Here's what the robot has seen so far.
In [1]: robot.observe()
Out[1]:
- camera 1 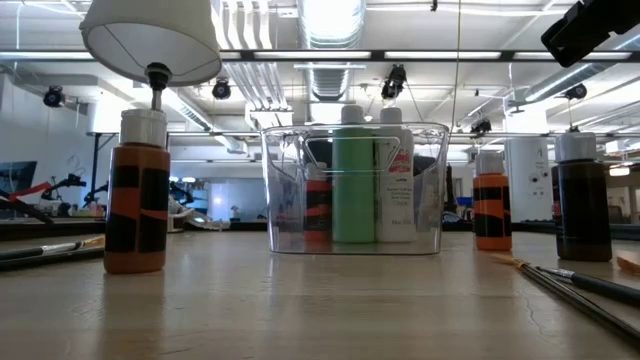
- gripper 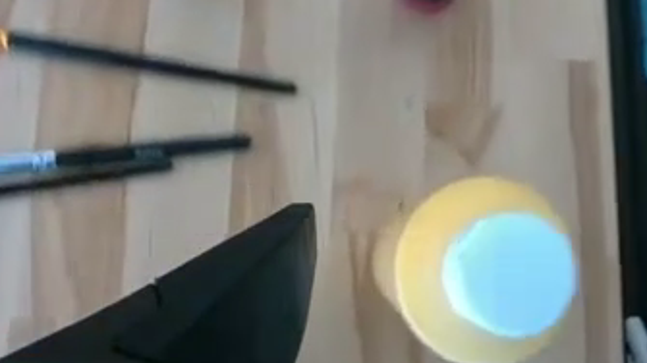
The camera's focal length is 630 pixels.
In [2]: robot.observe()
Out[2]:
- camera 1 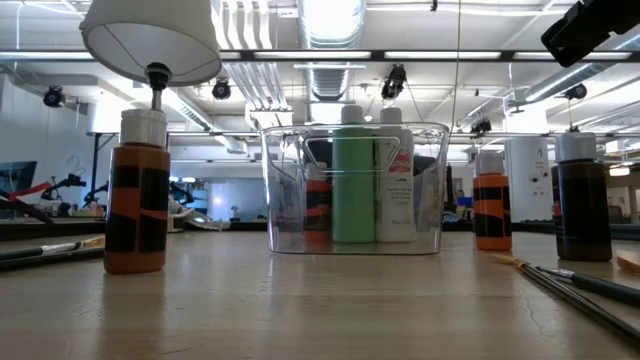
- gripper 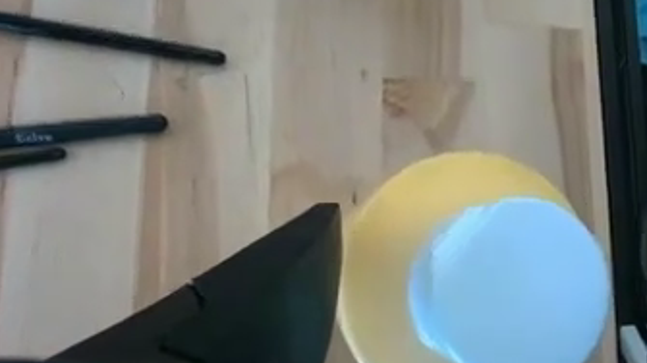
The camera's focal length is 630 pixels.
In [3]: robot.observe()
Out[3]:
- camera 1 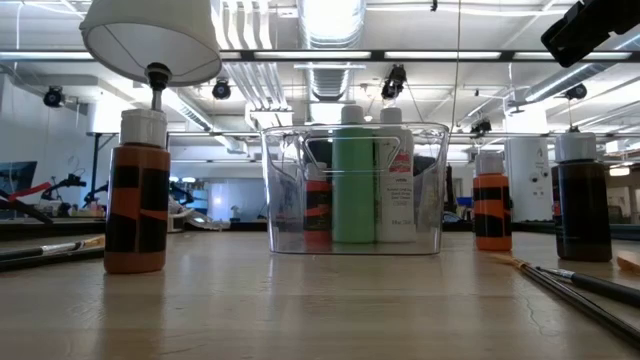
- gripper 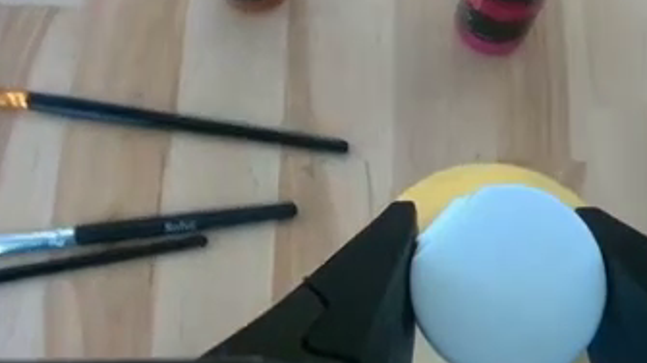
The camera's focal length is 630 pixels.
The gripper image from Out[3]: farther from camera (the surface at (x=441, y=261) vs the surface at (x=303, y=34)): surface at (x=303, y=34)
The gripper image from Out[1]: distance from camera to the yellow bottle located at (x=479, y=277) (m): 0.129
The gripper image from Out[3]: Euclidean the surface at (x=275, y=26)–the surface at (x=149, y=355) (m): 0.141
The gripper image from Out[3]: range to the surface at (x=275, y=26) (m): 0.278
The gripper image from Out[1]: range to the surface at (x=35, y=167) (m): 0.303
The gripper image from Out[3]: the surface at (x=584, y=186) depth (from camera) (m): 0.254
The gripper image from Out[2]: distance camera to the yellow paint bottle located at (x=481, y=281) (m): 0.083
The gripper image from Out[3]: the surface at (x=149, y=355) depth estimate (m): 0.256
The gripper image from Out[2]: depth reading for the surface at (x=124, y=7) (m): 0.256
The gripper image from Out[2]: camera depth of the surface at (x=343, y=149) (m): 0.253
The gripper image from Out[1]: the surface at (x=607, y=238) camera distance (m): 0.295
